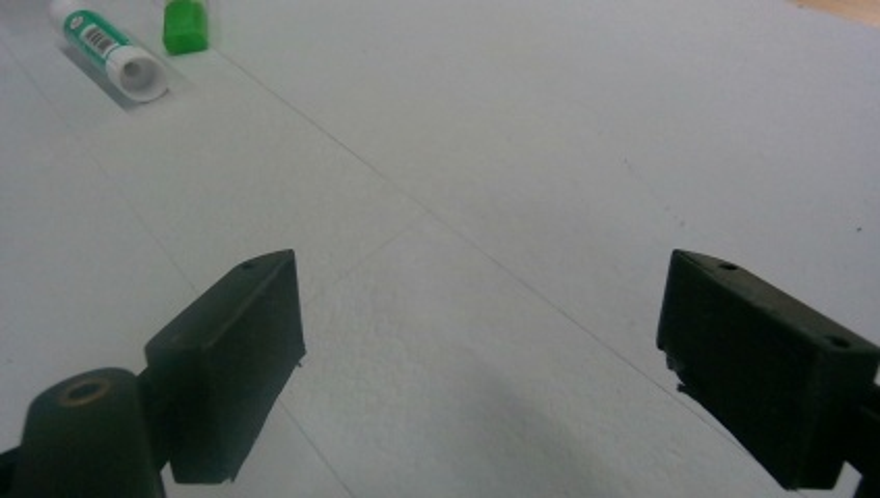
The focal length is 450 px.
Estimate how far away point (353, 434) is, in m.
0.143
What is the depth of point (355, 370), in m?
0.155
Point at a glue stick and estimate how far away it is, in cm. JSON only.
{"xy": [133, 69], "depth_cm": 23.5}
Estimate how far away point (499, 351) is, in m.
0.159
